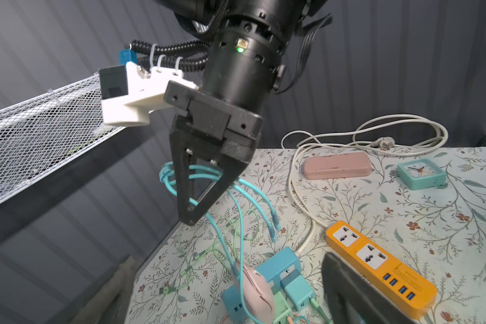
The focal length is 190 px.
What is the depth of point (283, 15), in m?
0.128
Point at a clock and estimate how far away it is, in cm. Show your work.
Pixel: (421, 174)
Opposite edges: (419, 158), (423, 188)
Size in pixels = √((423 - 419)² + (188 - 158)²) = 30 px
Physical size ≈ 7.1 cm
Distance from the camera = focal length · physical size / size in pixels = 190 · 7.1 / 30 = 45.0 cm
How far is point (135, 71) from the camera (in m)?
0.158
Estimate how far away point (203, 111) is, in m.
0.114
